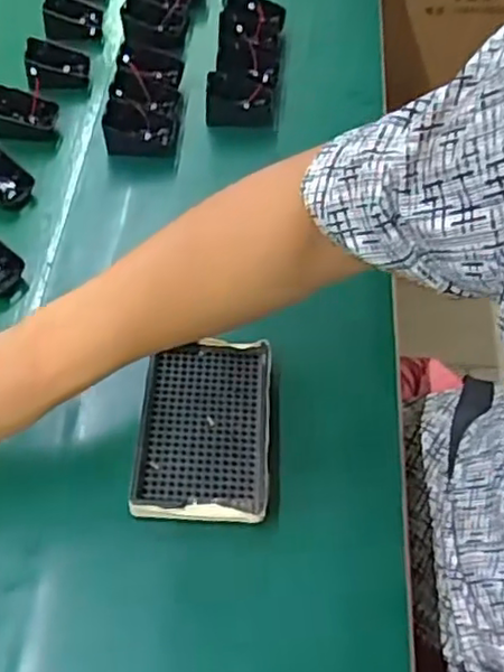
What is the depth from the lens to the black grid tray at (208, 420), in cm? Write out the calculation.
Edges: (203, 340), (201, 521)
Actual span across the line of sight ≈ 13.4 cm
Span in the image = √((203 − 201)² + (521 − 340)²) = 181 px
Focal length ≈ 730 px
Distance = focal length × actual span ÷ span in the image = 730 × 13.4 ÷ 181 = 54.0 cm
